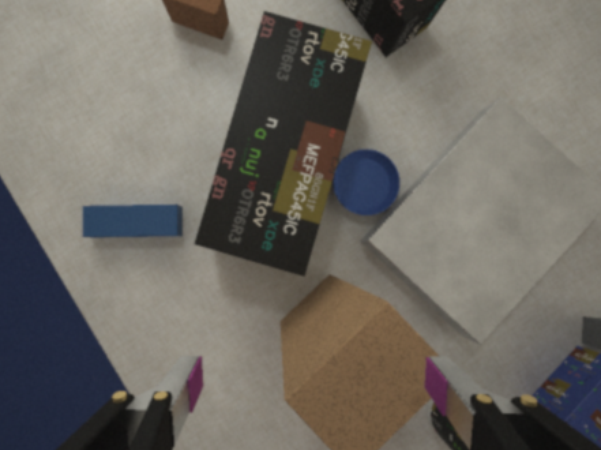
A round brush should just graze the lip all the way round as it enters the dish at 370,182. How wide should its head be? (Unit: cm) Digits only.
7.5
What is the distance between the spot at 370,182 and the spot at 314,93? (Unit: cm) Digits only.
13.6
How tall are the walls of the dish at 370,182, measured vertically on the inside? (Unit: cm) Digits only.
1.3
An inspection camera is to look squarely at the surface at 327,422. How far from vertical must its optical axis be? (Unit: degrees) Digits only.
0
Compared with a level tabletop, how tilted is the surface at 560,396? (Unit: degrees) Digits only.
90
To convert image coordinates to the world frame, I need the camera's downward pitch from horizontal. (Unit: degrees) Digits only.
84
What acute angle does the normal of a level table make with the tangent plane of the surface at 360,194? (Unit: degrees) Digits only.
90
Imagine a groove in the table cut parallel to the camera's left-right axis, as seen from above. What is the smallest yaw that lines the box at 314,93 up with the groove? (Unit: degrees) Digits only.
74
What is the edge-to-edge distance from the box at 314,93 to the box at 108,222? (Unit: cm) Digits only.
3.8
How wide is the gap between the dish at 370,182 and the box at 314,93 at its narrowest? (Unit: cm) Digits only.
0.7
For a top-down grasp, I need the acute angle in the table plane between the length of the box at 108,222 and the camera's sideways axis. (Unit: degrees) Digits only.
1
